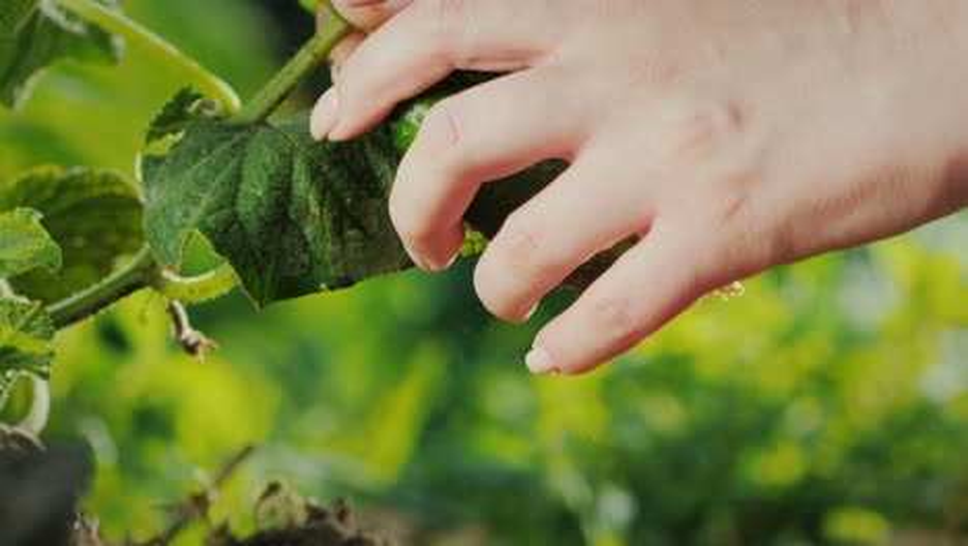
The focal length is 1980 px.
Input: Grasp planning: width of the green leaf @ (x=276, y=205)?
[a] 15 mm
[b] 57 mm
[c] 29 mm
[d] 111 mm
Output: b
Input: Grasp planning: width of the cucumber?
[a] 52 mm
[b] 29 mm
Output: b
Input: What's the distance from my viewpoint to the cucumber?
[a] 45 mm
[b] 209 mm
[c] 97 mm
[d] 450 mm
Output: d
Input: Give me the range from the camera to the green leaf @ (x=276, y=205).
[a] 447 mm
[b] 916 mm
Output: a
